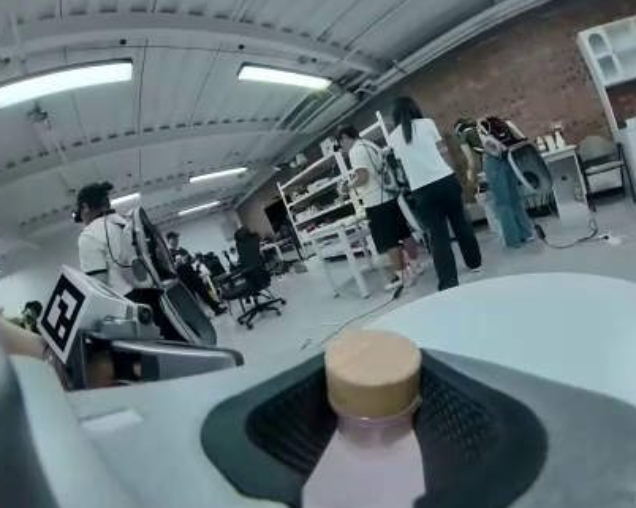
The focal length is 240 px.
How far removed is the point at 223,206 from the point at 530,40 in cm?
704.6

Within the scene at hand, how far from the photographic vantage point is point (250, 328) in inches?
123.04

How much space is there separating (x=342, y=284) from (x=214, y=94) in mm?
3108

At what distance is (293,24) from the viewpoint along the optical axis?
76.88 inches

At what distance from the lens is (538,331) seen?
0.225 meters

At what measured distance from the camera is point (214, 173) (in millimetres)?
4925

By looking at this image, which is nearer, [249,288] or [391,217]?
[391,217]

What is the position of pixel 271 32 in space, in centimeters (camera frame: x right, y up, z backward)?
(-62.0, 224.0, -195.2)

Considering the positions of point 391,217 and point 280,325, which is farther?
point 280,325

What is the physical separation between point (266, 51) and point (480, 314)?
3.253 meters

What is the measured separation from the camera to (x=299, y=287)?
412.5cm

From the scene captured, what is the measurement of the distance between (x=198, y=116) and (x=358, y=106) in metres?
2.630

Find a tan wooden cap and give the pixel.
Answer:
(372, 375)

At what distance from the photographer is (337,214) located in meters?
4.646

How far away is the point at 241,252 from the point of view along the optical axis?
3.325 m

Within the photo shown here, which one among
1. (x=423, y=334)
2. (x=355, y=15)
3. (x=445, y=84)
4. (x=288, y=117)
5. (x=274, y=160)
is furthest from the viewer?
(x=274, y=160)

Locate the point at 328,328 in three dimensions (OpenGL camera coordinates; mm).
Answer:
(79, -680, -2186)

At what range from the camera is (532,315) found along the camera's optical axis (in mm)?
253
